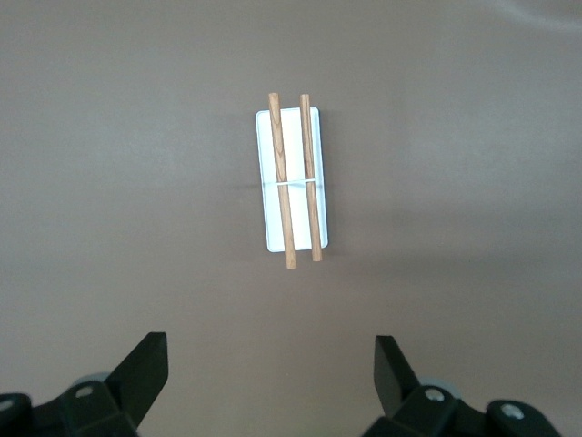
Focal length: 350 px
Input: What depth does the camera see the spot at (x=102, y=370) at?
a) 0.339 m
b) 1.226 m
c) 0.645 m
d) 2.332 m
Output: c) 0.645 m
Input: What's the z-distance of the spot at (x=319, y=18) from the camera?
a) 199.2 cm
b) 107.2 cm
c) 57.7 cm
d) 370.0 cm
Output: c) 57.7 cm
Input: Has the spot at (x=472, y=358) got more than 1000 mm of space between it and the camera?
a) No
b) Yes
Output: a) No
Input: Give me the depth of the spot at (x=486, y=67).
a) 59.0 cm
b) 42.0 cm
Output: a) 59.0 cm
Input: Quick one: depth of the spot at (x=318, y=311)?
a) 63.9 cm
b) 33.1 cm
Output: a) 63.9 cm
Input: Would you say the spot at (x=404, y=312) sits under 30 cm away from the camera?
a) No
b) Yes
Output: a) No
